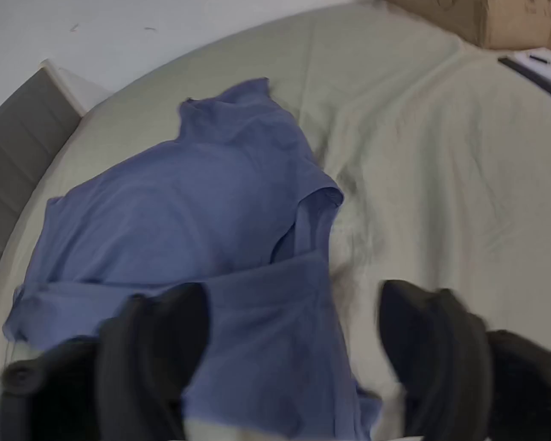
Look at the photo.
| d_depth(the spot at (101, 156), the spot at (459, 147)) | 27 cm |
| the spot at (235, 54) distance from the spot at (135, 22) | 57 cm |
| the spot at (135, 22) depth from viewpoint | 64 cm |
